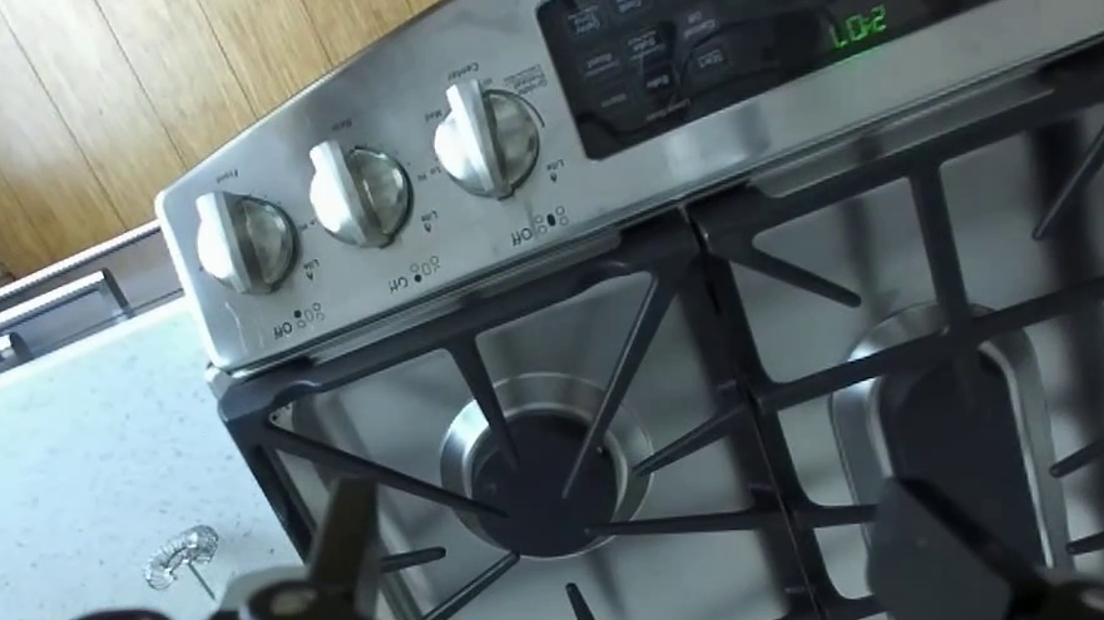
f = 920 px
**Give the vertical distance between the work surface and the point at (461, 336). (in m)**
0.034 m

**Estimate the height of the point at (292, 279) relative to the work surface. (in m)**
0.025 m

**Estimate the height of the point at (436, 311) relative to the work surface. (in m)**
0.024 m

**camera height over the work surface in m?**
0.488 m

